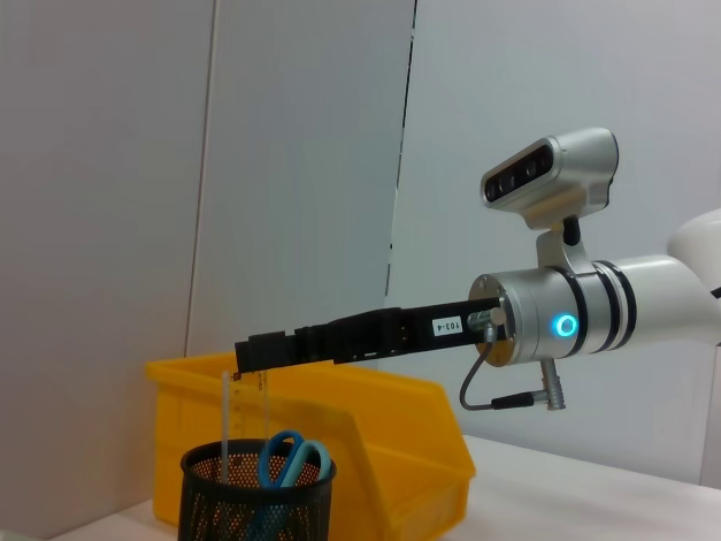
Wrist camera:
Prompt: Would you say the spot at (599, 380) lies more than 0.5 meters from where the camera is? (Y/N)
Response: Y.

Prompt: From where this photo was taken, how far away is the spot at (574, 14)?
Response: 0.841 meters, roughly.

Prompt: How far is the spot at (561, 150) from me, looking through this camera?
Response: 0.402 meters, roughly.

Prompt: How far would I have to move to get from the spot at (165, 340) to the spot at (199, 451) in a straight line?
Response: Straight line: 0.202 meters.

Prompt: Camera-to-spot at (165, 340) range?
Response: Looks like 0.573 meters.

